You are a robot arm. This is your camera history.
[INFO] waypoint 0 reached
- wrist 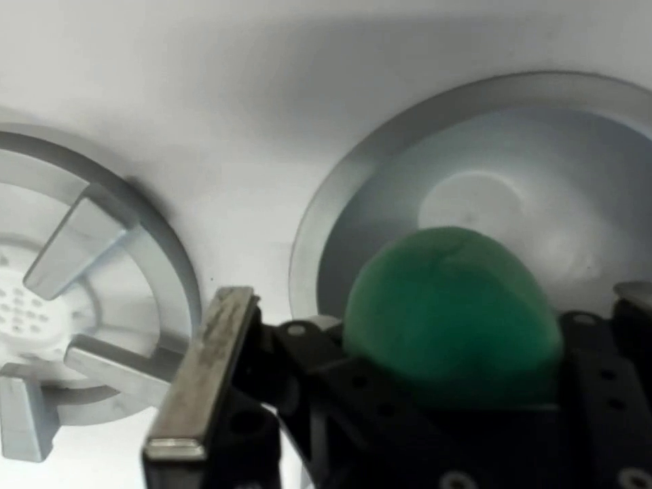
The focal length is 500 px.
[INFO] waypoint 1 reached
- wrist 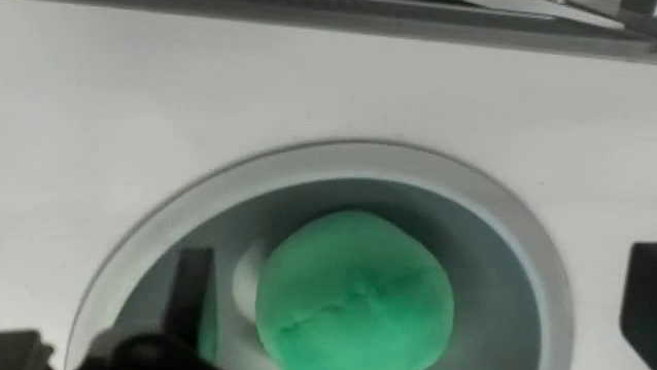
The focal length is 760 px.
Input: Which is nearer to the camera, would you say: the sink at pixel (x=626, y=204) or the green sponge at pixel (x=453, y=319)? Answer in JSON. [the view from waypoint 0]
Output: {"answer": "green sponge"}
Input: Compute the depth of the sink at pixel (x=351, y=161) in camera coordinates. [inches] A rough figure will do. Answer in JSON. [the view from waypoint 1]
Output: {"answer_in": 8}
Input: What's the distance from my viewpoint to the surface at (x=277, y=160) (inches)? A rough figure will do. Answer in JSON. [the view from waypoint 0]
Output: {"answer_in": 7}
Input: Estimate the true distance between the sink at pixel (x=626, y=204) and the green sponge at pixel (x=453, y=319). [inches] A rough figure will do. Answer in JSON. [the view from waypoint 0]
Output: {"answer_in": 4}
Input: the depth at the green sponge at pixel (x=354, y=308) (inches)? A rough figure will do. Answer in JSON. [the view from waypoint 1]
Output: {"answer_in": 8}
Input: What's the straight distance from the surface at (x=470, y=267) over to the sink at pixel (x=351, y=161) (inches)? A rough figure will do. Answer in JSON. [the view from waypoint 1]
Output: {"answer_in": 2}
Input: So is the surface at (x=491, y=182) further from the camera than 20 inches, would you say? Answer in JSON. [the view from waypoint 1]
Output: {"answer": false}
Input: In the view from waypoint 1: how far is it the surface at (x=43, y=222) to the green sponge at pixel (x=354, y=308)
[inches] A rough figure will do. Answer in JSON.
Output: {"answer_in": 3}
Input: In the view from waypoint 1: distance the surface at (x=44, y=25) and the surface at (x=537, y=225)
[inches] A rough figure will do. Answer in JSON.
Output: {"answer_in": 6}
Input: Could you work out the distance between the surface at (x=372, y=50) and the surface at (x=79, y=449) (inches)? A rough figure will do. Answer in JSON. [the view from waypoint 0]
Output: {"answer_in": 9}
